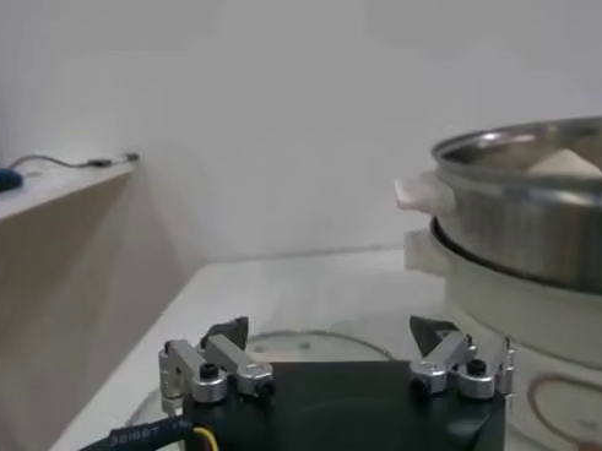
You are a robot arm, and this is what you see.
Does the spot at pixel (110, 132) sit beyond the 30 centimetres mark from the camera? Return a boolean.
true
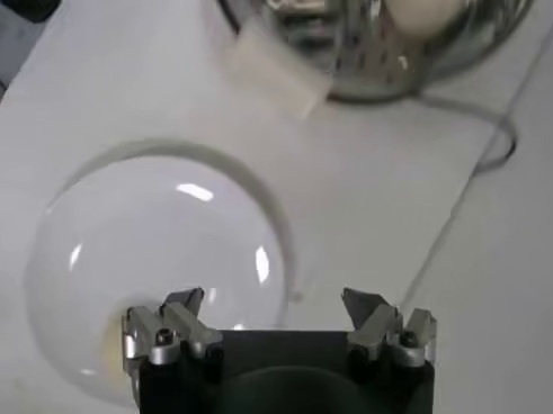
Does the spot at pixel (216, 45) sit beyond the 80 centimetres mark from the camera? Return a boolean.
false
